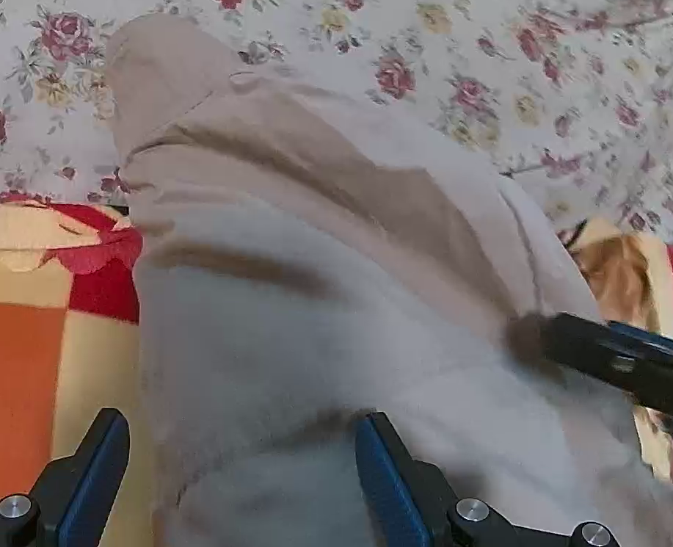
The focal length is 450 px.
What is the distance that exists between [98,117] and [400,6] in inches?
7.80

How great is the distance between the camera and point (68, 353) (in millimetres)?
181

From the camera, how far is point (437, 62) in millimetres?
277

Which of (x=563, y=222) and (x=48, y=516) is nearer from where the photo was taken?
(x=48, y=516)

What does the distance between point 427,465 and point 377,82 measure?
0.764ft

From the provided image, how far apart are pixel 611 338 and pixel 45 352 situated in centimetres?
23.8

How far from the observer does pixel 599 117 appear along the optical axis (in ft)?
1.125

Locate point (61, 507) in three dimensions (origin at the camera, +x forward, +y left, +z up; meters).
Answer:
(0.065, 0.050, -0.044)

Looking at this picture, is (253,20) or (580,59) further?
(580,59)

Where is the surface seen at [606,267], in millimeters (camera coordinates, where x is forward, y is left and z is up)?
(355, -244, 11)

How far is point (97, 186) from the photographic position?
23.3 centimetres

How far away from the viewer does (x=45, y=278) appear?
8.13 inches

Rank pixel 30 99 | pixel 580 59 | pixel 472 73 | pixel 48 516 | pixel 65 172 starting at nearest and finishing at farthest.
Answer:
pixel 48 516
pixel 30 99
pixel 65 172
pixel 472 73
pixel 580 59

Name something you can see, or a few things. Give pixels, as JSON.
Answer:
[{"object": "beige garment", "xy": [321, 303]}]

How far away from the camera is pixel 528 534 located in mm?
76

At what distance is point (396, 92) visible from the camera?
0.891ft

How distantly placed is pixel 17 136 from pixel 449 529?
0.265m

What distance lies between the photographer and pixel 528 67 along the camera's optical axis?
0.307 metres
